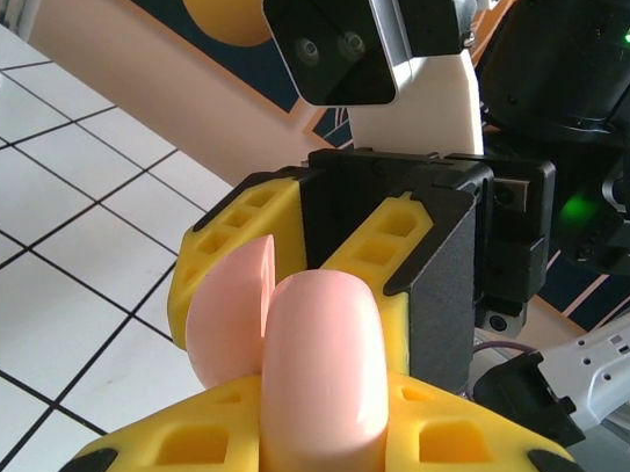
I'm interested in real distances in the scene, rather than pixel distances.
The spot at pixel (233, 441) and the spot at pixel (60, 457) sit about 11.1 inches from each other.
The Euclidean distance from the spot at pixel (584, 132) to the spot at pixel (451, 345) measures 4.7 inches.
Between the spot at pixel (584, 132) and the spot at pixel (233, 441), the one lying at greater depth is the spot at pixel (584, 132).
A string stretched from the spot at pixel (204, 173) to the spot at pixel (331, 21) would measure 20.3 inches.
